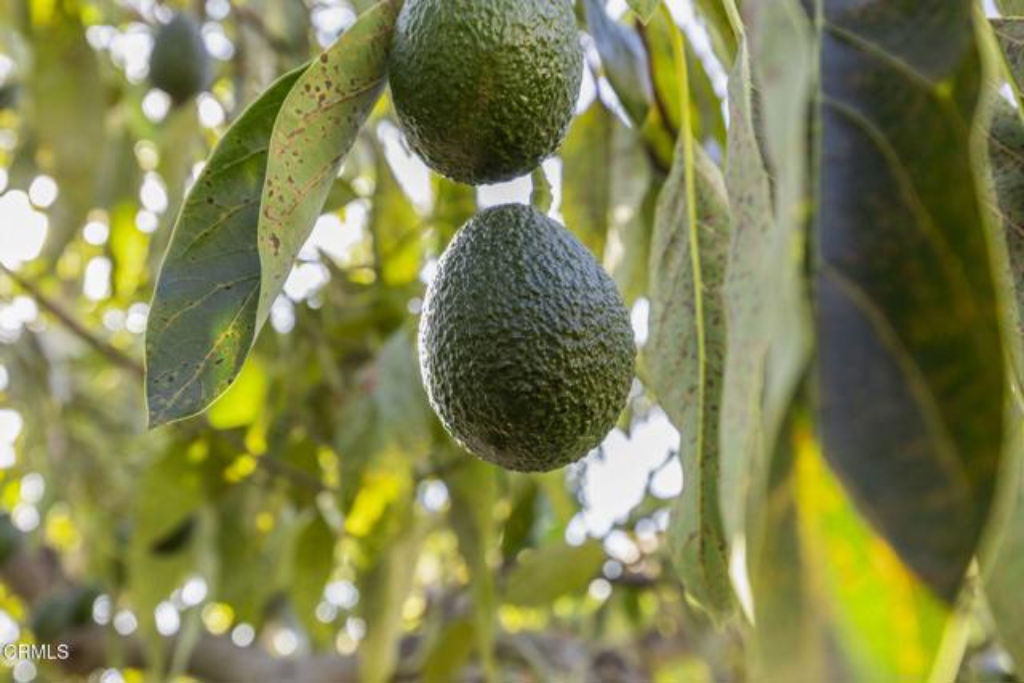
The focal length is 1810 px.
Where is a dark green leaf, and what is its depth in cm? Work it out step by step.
Pixel: (692, 367)
Edge pixels: (682, 141), (711, 611)
Span in pixels = √((711 - 682)² + (611 - 141)²) = 471 px
True span ≈ 17.0 cm
Distance from the camera = focal length × true span / span in pixels = 1810 × 17.0 / 471 = 65.3 cm
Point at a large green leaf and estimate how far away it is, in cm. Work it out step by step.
Pixel: (762, 261)
Edge pixels: (743, 535), (786, 2)
Span in pixels = √((786 - 743)² + (535 - 2)²) = 535 px
True span ≈ 13.9 cm
Distance from the camera = focal length × true span / span in pixels = 1810 × 13.9 / 535 = 47.0 cm
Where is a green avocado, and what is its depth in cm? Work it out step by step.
Pixel: (525, 343)
Edge pixels: (500, 208), (548, 467)
Span in pixels = √((548 - 500)² + (467 - 208)²) = 263 px
True span ≈ 9.5 cm
Distance from the camera = focal length × true span / span in pixels = 1810 × 9.5 / 263 = 65.4 cm
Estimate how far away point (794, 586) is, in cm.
44.9
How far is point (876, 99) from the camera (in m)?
0.50
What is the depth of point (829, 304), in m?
0.46
